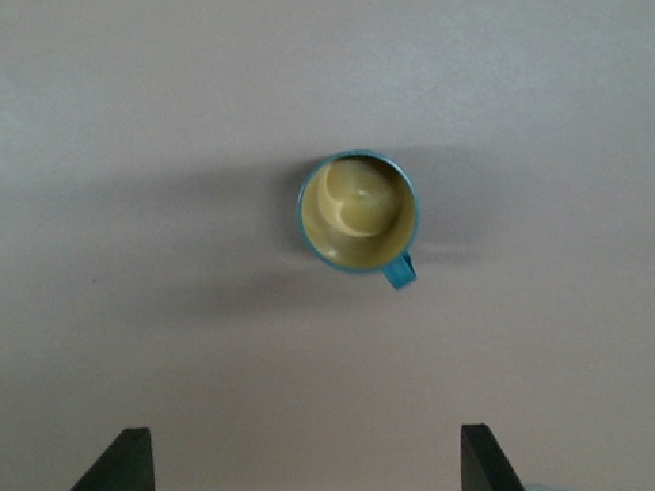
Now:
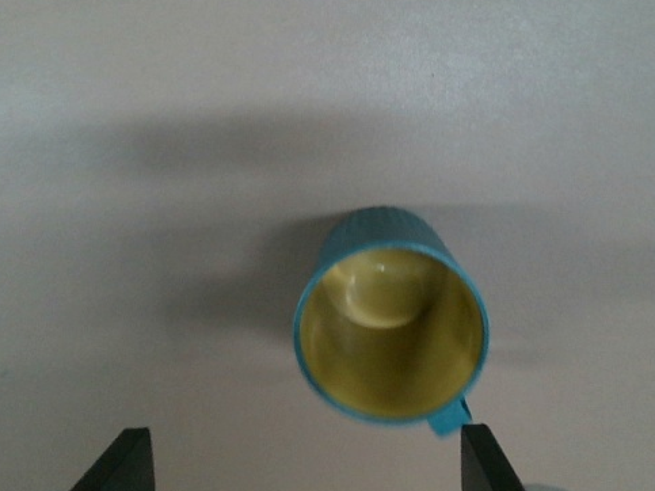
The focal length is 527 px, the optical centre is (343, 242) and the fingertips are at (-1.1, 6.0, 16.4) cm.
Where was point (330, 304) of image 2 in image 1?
[324, 219]
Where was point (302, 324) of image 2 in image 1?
[303, 213]
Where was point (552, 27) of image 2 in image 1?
[469, 23]
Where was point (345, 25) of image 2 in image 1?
[329, 25]
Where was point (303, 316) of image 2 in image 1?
[306, 210]
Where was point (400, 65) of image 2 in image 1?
[367, 51]
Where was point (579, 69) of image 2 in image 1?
[489, 50]
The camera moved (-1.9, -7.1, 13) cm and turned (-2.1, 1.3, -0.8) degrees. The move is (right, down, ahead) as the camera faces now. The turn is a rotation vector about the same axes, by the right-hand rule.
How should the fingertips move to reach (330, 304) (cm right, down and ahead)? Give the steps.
Match in image 1: (324, 219)
Lens distortion: small
With the camera's turn undone = (324, 219) rotated by (2.1, -1.3, 0.8) degrees = (312, 199)
Shift in y = 199 - 304 = -105 px
Pixels from centre = 199 - 242 = -43 px
Depth = (focal length × move down - pixels from centre × move ahead) / shift = (527 × (-7.1) - (-43) × 13) / (-105) = (-3741.7 - (-559)) / (-105) = -3182.7 / (-105) = 30.3 cm
Right of the camera = (x - centre x) × depth / focal length = (330 - 343) × 30.3 / 527 = -0.7 cm
Down from the camera = (y - centre y) × depth / focal length = (304 - 242) × 30.3 / 527 = 3.6 cm
From the fingertips = (right, down, depth) - fingertips = (-0.7, 3.6, 30.3) - (-1.1, 6.0, 16.4) = (0.4, -2.4, 13.9) cm
Between the fingers? no
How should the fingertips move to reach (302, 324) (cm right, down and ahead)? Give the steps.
Match in image 1: (303, 213)
Lens distortion: small
With the camera's turn undone = (303, 213) rotated by (2.1, -1.3, 0.8) degrees = (291, 193)
Shift in y = 193 - 324 = -131 px
Pixels from centre = 193 - 242 = -49 px
Depth = (focal length × move down - pixels from centre × move ahead) / shift = (527 × (-7.1) - (-49) × 13) / (-131) = (-3741.7 - (-637)) / (-131) = -3104.7 / (-131) = 23.7 cm
Right of the camera = (x - centre x) × depth / focal length = (302 - 343) × 23.7 / 527 = -1.8 cm
Down from the camera = (y - centre y) × depth / focal length = (324 - 242) × 23.7 / 527 = 3.7 cm
From the fingertips = (right, down, depth) - fingertips = (-1.8, 3.7, 23.7) - (-1.1, 6.0, 16.4) = (-0.7, -2.3, 7.3) cm
Between the fingers? no
